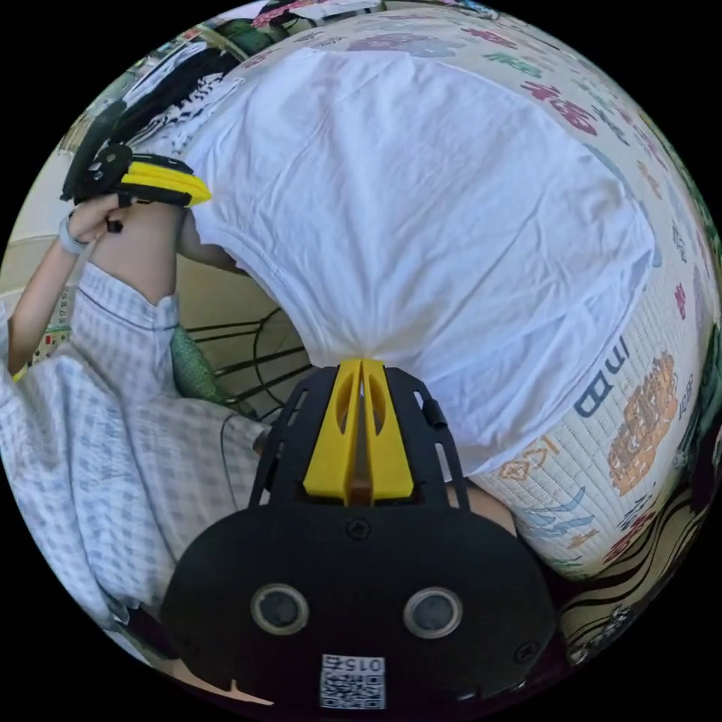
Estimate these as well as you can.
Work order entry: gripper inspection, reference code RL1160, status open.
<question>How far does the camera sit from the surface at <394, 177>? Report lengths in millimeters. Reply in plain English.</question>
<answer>The camera sees the surface at <394, 177> at a depth of 123 mm.</answer>
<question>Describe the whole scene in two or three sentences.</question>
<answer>A fisheye view looks over a black gripper with yellow jaws touching white cloth laid on a quilted, patterned surface. A person in light checked clothing sits at the left, holding a second black and yellow gripper. Dark and patterned fabrics are piled near the upper left.</answer>
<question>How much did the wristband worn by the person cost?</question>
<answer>The photo can't tell.</answer>
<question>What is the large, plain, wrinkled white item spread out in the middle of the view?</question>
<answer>It is a white garment that looks like a t-shirt.</answer>
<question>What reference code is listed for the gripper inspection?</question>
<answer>RL1160</answer>
